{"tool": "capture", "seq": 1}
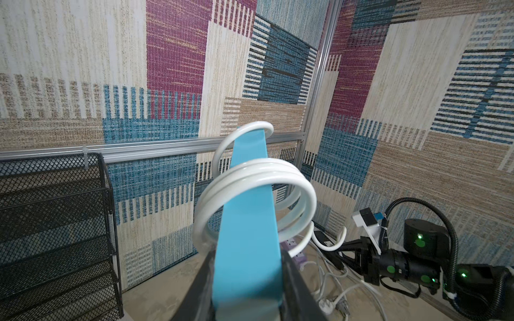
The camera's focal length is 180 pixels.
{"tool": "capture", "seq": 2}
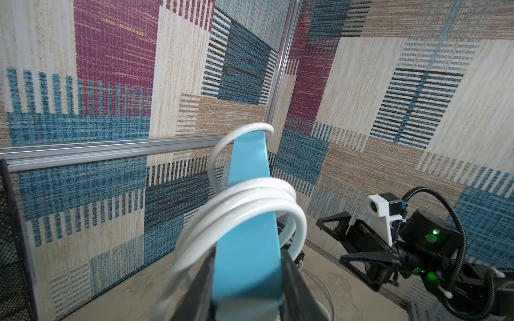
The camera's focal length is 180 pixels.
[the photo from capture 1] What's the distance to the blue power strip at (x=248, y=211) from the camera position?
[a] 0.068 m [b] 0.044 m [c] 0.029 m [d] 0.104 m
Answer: d
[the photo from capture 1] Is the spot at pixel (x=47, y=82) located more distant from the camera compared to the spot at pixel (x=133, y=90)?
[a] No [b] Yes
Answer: a
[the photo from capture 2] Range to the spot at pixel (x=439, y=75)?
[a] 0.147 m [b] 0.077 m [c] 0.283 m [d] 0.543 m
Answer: d
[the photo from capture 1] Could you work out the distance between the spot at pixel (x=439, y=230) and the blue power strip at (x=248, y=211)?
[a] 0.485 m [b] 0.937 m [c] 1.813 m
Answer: a
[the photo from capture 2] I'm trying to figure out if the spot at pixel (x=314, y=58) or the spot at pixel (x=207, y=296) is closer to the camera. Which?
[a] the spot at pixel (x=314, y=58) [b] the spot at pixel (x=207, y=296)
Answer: b
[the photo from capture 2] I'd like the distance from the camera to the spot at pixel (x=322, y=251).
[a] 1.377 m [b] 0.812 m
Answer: b
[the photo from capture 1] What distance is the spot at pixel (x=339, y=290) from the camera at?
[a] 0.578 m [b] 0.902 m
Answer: a
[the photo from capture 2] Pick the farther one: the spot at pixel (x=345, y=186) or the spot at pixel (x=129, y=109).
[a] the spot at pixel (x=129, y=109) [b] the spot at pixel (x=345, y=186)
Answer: b
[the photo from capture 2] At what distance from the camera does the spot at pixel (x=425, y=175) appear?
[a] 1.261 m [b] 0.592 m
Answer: b
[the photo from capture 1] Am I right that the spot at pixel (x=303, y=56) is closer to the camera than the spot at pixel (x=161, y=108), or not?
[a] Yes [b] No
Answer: b
